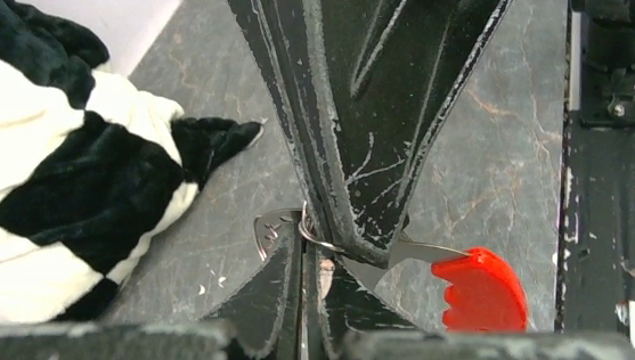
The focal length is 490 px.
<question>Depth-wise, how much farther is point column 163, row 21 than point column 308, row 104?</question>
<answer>89.1 centimeters</answer>
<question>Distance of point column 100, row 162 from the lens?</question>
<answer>51.4 centimeters</answer>
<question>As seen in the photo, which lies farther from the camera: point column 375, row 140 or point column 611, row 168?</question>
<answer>point column 611, row 168</answer>
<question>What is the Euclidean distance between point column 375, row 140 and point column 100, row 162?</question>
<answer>47.2 centimeters</answer>
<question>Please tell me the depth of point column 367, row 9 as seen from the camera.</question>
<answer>11.0 centimeters</answer>
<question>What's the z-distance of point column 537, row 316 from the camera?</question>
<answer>41.3 centimeters</answer>
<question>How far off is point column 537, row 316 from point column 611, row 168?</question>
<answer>16.6 centimeters</answer>
